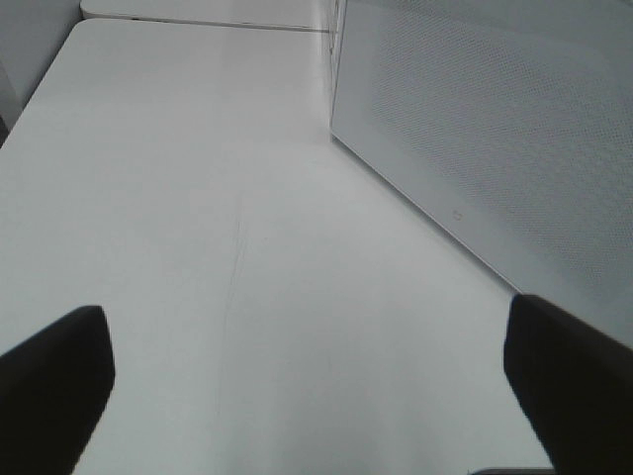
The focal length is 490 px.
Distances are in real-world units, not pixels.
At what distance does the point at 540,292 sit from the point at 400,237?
13.0 centimetres

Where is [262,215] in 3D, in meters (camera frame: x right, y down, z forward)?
(-0.051, -0.001, 0.480)

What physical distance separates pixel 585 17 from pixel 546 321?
25.5cm

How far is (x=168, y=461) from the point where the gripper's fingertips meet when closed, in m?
0.267

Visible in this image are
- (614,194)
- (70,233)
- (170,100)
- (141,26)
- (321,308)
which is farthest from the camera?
(141,26)

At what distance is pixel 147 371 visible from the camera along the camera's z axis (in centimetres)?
37.1

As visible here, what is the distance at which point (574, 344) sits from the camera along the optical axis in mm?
95

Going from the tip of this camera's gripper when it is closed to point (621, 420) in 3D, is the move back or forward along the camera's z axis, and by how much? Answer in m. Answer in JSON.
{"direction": "back", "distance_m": 0.039}

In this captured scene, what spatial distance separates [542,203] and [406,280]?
0.132 meters

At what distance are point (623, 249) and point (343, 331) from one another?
209 millimetres

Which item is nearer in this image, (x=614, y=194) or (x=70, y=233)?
(x=614, y=194)

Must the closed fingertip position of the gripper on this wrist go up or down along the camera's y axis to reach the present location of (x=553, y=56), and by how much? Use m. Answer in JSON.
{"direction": "up", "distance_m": 0.133}

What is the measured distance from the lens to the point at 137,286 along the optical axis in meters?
0.419

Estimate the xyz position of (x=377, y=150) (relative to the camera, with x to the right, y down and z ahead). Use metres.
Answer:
(0.065, -0.067, 0.503)

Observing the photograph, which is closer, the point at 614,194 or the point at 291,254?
the point at 614,194

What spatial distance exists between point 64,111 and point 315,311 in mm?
382

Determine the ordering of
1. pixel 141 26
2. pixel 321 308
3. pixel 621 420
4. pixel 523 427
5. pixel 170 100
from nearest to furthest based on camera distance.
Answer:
pixel 621 420
pixel 523 427
pixel 321 308
pixel 170 100
pixel 141 26

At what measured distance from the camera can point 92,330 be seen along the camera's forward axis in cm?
11.0

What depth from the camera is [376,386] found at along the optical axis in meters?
0.373

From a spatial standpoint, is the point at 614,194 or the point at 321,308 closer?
the point at 614,194

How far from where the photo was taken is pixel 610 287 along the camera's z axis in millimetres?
348

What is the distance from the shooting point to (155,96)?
23.37 inches

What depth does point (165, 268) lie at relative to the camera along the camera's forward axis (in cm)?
43.3

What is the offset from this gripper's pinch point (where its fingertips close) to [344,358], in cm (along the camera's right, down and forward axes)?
(2.4, 8.1, 26.5)

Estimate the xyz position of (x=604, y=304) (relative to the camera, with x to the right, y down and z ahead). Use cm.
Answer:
(21.1, 6.4, 35.8)

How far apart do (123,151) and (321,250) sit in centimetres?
24.6

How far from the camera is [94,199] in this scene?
1.576 ft
